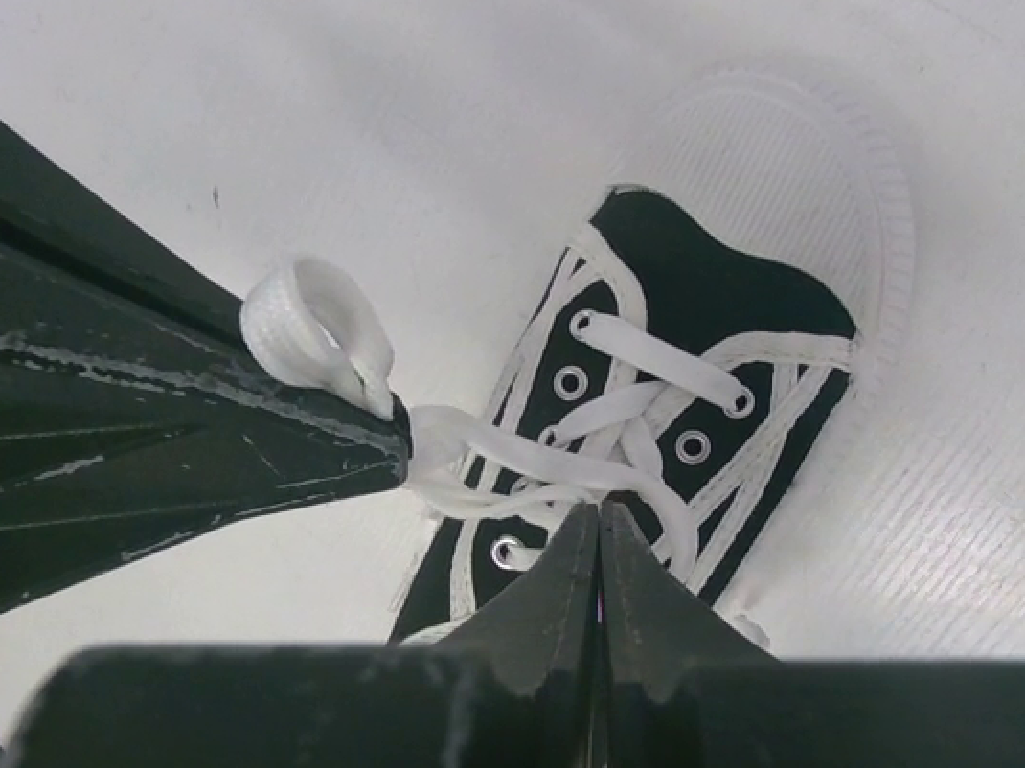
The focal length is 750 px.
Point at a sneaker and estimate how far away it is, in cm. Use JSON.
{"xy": [700, 361], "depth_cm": 18.4}
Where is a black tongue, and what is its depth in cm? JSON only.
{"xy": [707, 290], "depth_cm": 19.0}
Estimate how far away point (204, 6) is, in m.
0.275
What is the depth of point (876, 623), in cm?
22.3
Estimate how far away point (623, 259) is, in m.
0.193
